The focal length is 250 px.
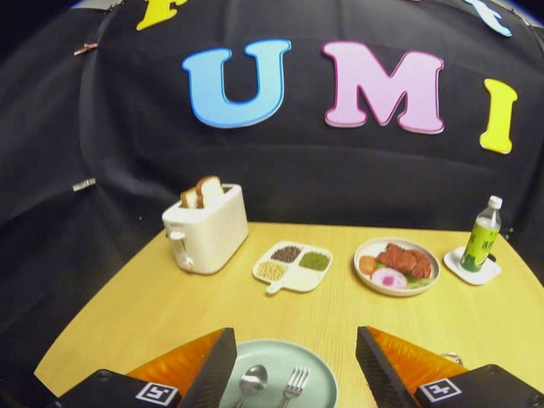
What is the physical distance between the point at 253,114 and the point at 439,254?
665mm

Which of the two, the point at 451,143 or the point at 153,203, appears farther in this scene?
the point at 153,203

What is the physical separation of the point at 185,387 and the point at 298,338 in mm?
334

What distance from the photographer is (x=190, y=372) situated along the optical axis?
0.081 m

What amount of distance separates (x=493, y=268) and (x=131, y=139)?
1.191 metres

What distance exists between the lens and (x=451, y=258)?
47.6 cm

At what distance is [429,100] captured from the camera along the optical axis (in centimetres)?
54.2

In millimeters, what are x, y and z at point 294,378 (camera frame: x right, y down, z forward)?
(24, 277, 261)

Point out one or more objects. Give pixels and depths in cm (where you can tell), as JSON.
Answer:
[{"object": "pale green plate", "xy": [313, 407], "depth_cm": 20.9}, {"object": "wire cutlery holder", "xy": [452, 357]}, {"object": "wooden worktop", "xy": [473, 316], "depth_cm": 30.1}, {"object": "spoon", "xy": [239, 404], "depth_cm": 22.0}]

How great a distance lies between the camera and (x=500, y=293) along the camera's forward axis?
0.327 m

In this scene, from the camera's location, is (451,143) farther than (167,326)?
Yes

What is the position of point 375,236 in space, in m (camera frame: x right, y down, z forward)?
(0.293, 0.102, 0.650)

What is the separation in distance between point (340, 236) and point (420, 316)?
360mm

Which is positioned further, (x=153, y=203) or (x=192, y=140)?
(x=153, y=203)

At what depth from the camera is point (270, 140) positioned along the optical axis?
0.693m

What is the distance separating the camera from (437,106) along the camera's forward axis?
54.5 cm

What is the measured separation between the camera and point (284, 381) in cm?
25.8

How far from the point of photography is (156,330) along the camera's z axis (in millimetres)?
376
